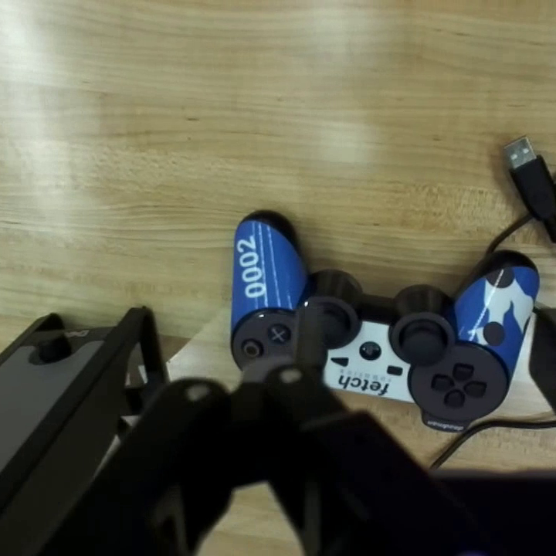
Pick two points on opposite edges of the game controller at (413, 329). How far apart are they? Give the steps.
Actual size ≈ 13.9 cm
Opposite edges: (231, 300), (520, 347)
Size in pixels = √((520 - 231)² + (347 - 300)²) = 293 px
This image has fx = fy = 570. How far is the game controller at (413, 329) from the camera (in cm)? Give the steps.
Distance = focal length × actual size / size in pixels = 570 × 13.9 / 293 = 27.0 cm
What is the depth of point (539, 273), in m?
0.276
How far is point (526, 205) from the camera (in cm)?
27.9
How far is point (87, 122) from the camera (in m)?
0.296
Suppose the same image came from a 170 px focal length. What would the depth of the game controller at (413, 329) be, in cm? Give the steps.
Distance = focal length × actual size / size in pixels = 170 × 13.9 / 293 = 8.1 cm
